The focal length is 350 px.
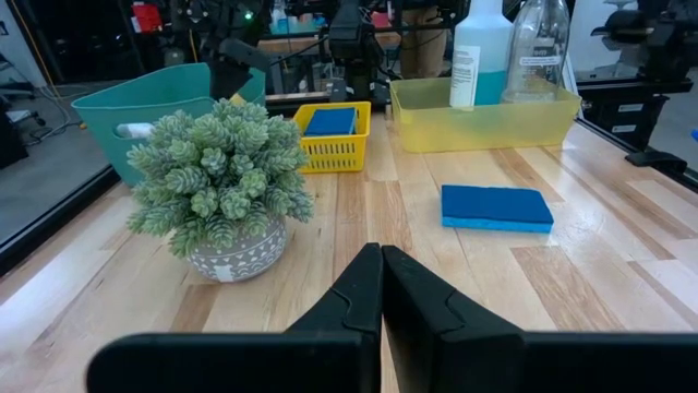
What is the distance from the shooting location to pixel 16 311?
299 mm

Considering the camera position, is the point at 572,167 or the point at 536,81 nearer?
the point at 572,167

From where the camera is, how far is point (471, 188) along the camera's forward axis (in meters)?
0.397

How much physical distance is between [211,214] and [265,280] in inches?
3.59

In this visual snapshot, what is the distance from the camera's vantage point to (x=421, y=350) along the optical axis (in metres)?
0.066

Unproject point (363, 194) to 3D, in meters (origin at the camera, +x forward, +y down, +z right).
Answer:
(0.429, -0.006, 0.015)

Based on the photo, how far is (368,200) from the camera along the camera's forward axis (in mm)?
418

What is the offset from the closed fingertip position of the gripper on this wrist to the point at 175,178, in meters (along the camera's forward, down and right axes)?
(0.134, -0.034, -0.132)

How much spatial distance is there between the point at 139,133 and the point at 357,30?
1.300 feet

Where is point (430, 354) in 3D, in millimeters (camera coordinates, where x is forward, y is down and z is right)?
(61, 27, 14)

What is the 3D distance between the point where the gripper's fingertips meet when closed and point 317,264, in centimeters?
22.3

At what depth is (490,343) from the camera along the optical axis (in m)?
0.041

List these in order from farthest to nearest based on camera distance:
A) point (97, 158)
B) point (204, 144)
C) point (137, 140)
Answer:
1. point (97, 158)
2. point (137, 140)
3. point (204, 144)

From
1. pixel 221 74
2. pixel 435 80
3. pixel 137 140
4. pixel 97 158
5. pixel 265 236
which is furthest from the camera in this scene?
pixel 97 158

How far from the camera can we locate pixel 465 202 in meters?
0.373

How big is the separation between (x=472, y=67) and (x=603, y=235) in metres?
0.322

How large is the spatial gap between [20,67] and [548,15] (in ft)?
18.737

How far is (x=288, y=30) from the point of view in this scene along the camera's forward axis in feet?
6.571

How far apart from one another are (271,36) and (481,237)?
6.517 ft

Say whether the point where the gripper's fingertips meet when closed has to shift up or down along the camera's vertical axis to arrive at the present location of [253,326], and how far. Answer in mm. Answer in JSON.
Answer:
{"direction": "down", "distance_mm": 78}

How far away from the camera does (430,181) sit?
0.447m

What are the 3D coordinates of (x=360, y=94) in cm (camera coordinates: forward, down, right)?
(69.5, -20.7, 1.8)

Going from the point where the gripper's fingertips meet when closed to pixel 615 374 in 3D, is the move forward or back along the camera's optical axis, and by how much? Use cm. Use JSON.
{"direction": "back", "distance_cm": 7.4}

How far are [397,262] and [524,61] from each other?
529 millimetres

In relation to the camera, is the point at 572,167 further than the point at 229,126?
Yes

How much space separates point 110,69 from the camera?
4586 mm
